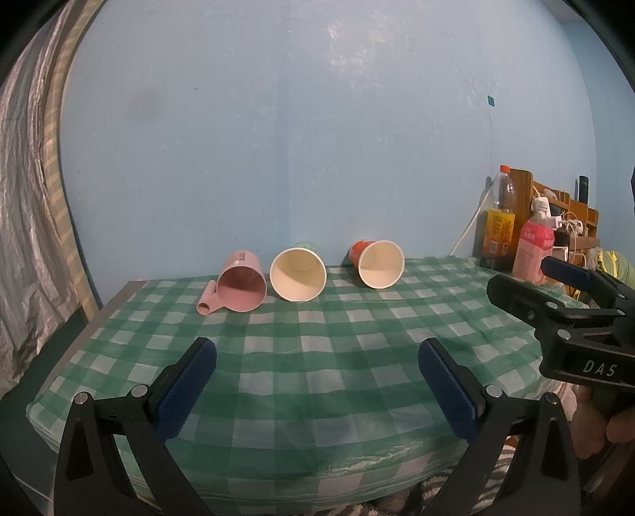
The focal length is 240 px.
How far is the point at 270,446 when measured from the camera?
15.5 centimetres

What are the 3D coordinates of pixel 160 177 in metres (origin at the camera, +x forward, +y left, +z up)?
(0.384, 0.306, 0.177)

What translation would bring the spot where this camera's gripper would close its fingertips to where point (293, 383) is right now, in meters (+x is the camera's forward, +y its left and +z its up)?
(0.094, 0.023, -0.081)

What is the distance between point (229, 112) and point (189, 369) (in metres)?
0.45

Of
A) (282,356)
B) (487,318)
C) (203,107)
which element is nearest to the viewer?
(282,356)

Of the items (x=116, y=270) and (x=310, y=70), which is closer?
(x=310, y=70)

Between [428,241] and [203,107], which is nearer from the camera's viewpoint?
[203,107]

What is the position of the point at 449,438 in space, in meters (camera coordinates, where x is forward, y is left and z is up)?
(0.149, -0.116, -0.148)

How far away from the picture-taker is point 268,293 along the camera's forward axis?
1.329ft

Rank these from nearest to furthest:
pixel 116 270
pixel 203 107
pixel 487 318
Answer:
pixel 487 318
pixel 203 107
pixel 116 270

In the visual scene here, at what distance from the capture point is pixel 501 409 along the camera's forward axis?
2.01 inches

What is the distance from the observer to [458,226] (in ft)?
1.82

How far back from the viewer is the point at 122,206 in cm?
38.2

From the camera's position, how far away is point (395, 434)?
0.16 meters

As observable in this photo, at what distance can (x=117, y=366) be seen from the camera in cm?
20.7

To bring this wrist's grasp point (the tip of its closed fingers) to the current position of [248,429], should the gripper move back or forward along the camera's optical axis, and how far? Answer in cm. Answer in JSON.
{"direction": "forward", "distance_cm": 3.9}

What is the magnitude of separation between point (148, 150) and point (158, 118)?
6.7 centimetres

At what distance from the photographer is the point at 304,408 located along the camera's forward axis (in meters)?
0.20

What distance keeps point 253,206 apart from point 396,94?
389mm

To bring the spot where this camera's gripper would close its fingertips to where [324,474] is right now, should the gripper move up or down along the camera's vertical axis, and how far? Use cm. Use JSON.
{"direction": "down", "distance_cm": 12.0}

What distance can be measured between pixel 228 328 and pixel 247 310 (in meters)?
0.05

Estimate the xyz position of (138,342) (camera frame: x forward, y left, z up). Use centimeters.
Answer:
(25.6, 24.2, -10.2)

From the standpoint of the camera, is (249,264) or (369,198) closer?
(249,264)

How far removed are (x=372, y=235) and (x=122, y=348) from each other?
0.51 m

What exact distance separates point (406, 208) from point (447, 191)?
0.13 metres

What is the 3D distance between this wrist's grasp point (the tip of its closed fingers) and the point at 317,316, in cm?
21.3

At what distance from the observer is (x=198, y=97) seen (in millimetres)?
344
